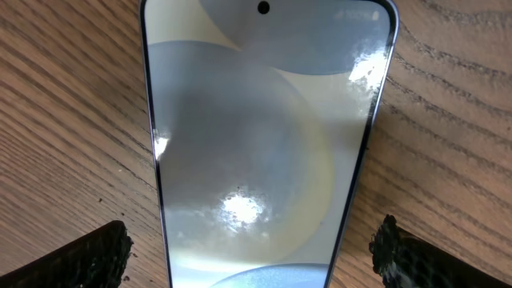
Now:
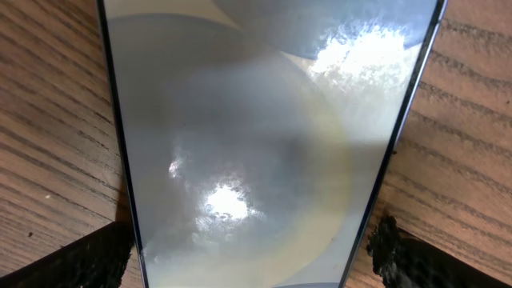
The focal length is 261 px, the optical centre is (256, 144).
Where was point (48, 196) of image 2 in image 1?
[120, 170]
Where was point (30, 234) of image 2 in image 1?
[100, 200]
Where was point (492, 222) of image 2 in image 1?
[493, 233]
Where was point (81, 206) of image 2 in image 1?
[144, 180]
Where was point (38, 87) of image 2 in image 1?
[132, 84]
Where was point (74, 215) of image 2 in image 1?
[137, 188]
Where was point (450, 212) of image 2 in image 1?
[455, 220]
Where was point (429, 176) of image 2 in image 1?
[436, 185]
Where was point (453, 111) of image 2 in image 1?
[460, 132]
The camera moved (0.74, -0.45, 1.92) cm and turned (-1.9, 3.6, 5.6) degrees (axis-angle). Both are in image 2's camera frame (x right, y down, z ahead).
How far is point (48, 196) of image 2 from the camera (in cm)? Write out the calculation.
In image 1: (120, 170)
Lens distortion: small
Corrected for the turn = (120, 170) rotated by (1.9, -3.6, -5.6) degrees = (102, 176)
Parallax in x = 102 - 48 = 54 px
Pixels from centre = 102 - 256 = -154 px
Depth = (focal length * move right - pixels from centre * move ahead) / parallax = (261 * 0.74 - (-154) * 1.92) / 54 = (193.14 - (-295.68)) / 54 = 488.82 / 54 = 9.1 cm
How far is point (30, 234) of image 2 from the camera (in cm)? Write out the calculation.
In image 1: (100, 200)
Lens distortion: small
Corrected for the turn = (100, 200) rotated by (1.9, -3.6, -5.6) degrees = (84, 209)
Parallax in x = 84 - 30 = 54 px
Pixels from centre = 84 - 256 = -172 px
Depth = (focal length * move right - pixels from centre * move ahead) / parallax = (261 * 0.74 - (-172) * 1.92) / 54 = (193.14 - (-330.24)) / 54 = 523.38 / 54 = 9.7 cm
